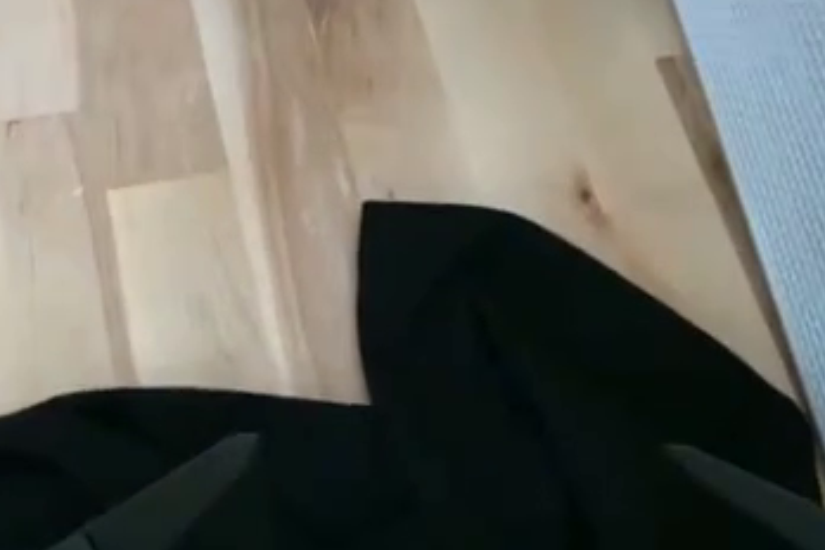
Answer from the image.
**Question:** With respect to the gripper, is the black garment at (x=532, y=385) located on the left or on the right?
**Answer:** right

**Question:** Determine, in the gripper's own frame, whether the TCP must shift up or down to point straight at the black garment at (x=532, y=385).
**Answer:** down

